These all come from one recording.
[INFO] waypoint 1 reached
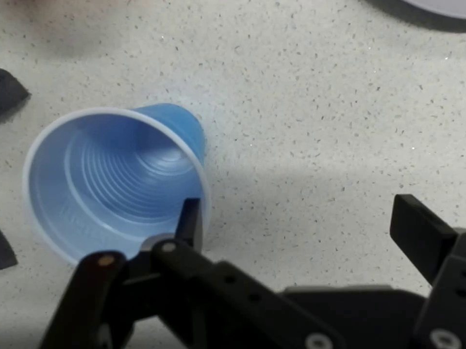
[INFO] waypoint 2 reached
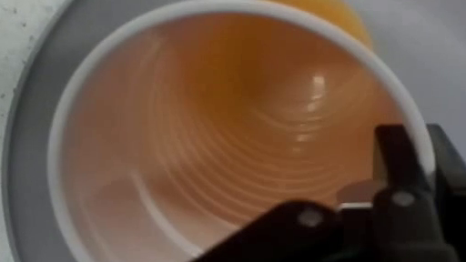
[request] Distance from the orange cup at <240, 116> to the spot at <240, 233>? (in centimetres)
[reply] 12.2 cm
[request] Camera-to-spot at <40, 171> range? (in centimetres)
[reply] 31.1 cm
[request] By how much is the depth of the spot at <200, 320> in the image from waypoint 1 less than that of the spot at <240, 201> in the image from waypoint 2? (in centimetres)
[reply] 12.8 cm
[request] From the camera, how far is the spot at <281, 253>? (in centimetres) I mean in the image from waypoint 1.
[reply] 31.1 cm
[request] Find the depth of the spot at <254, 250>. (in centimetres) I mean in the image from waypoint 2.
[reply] 11.2 cm
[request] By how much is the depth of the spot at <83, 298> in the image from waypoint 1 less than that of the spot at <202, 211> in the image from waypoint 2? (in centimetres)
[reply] 12.9 cm
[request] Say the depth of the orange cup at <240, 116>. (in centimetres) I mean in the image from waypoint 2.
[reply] 23.6 cm
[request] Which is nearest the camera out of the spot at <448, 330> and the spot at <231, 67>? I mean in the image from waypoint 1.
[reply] the spot at <448, 330>
